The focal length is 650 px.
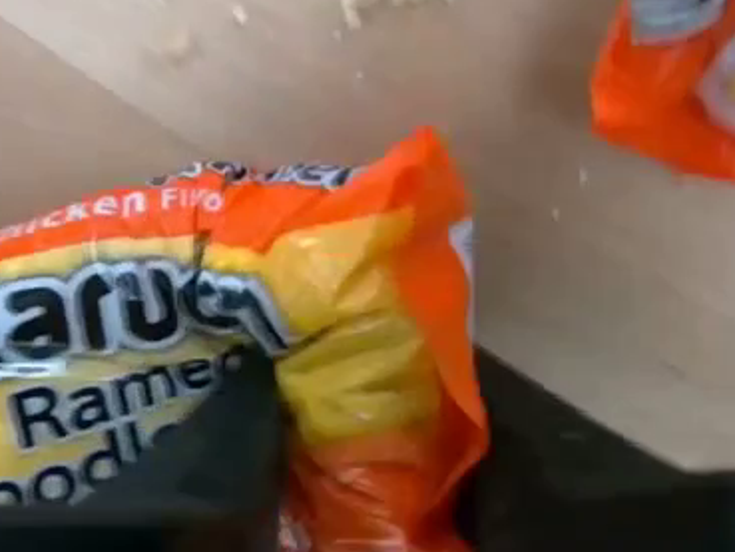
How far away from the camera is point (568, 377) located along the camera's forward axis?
119mm

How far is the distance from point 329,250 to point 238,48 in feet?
0.139

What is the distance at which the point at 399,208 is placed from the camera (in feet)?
0.245

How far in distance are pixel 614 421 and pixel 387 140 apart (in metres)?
0.065

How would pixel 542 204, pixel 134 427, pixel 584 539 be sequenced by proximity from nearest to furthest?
1. pixel 584 539
2. pixel 134 427
3. pixel 542 204

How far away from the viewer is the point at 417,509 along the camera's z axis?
79mm

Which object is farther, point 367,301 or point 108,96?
point 108,96

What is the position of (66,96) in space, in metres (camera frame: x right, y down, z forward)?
(-0.049, -0.029, 0.100)

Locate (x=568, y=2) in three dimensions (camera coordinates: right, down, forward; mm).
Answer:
(28, -39, 95)

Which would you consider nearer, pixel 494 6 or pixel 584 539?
pixel 584 539

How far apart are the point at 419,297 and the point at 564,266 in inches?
1.69

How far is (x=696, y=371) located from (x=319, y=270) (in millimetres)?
77

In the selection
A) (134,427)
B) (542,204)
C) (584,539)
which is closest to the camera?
(584,539)

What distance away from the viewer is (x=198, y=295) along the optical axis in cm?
7.6

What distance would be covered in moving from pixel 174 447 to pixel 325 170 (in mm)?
37

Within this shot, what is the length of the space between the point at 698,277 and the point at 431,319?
0.190ft

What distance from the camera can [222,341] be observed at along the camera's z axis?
0.263 ft

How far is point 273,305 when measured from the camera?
0.076 metres

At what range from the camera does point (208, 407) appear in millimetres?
76

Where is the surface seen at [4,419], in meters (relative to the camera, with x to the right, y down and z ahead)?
(-0.046, 0.018, 0.077)

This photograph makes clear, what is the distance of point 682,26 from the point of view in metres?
0.070

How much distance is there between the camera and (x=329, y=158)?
103 millimetres

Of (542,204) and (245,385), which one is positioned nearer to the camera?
(245,385)
